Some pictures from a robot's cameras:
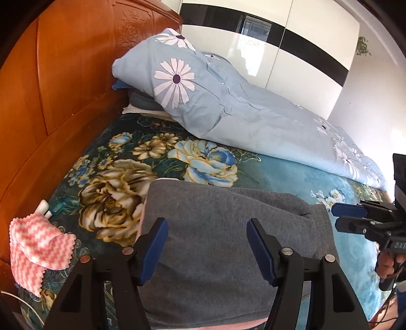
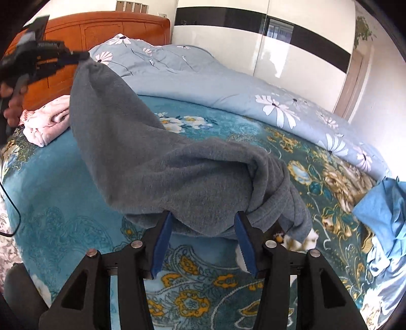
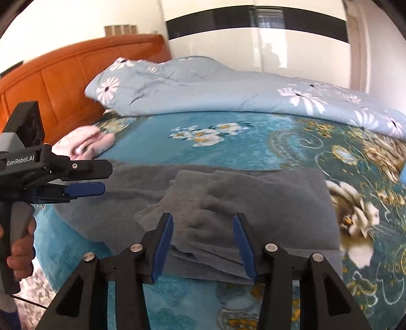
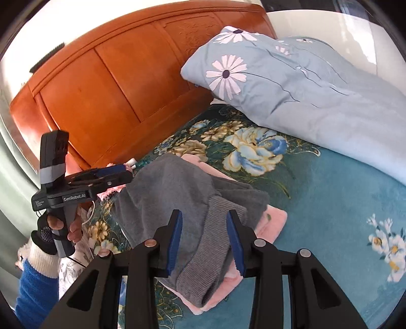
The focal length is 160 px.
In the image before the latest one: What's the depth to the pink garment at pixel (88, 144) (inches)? 16.3
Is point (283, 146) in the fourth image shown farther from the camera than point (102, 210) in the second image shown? yes
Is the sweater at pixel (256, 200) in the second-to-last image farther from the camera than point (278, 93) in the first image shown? no
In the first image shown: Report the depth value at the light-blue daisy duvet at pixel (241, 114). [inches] 21.9
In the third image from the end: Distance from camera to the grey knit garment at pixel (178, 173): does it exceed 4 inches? yes
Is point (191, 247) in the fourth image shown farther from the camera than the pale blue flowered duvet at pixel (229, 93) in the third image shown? no
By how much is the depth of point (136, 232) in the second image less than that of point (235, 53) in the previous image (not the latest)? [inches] 49.3
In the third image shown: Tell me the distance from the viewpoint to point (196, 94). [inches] 25.8
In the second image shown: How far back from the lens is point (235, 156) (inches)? 5.2
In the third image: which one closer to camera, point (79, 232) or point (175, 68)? point (79, 232)
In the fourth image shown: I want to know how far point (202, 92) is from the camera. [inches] 25.7
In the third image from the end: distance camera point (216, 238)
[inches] 7.9
